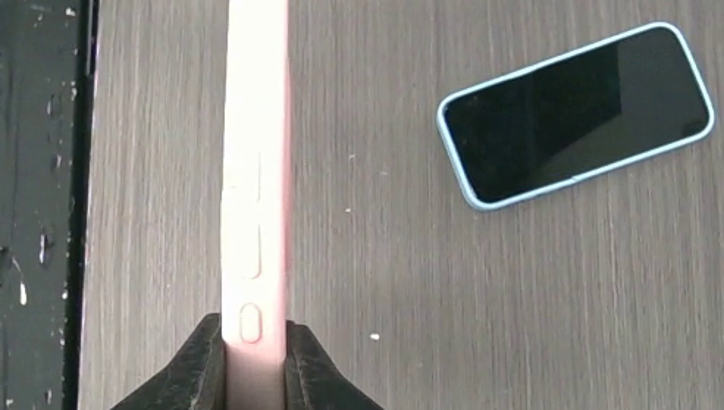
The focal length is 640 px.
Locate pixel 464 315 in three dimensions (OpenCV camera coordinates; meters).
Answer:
(0.062, 0.068, 0.399)

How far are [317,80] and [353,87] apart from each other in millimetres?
23

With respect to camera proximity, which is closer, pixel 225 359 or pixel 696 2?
pixel 225 359

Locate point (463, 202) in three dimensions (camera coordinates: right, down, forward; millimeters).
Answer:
(61, -1, 411)

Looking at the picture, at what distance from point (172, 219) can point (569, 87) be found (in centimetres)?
26.0

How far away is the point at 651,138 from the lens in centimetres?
40.9

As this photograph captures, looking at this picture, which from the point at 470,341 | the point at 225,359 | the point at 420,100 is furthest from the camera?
the point at 420,100

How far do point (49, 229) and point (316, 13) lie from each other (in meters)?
0.229

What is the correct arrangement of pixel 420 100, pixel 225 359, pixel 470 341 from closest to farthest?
pixel 225 359 < pixel 470 341 < pixel 420 100

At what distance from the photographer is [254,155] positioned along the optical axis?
0.122 metres

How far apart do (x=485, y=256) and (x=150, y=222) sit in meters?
0.215

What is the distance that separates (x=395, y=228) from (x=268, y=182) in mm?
289

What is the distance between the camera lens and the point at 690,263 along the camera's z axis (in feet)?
1.336

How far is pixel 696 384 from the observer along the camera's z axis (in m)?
0.395

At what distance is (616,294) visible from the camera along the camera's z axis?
403mm

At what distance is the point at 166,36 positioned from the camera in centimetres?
42.7

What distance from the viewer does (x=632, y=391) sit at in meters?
0.393

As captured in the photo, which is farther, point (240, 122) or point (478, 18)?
point (478, 18)

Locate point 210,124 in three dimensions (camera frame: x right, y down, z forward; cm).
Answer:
(-10.1, -5.3, 41.7)

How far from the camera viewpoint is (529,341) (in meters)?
0.397

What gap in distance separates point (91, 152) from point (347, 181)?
173 millimetres

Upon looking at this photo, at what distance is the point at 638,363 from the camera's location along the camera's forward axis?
396 mm

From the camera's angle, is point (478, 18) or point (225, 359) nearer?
point (225, 359)
